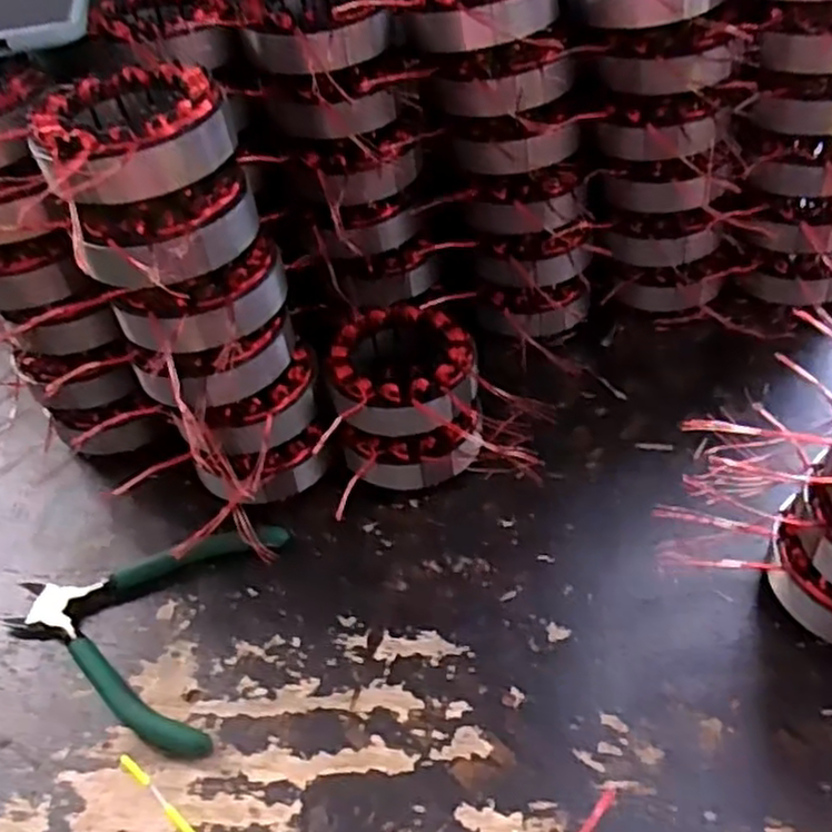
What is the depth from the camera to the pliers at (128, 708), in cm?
41.6
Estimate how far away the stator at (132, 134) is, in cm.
36.1
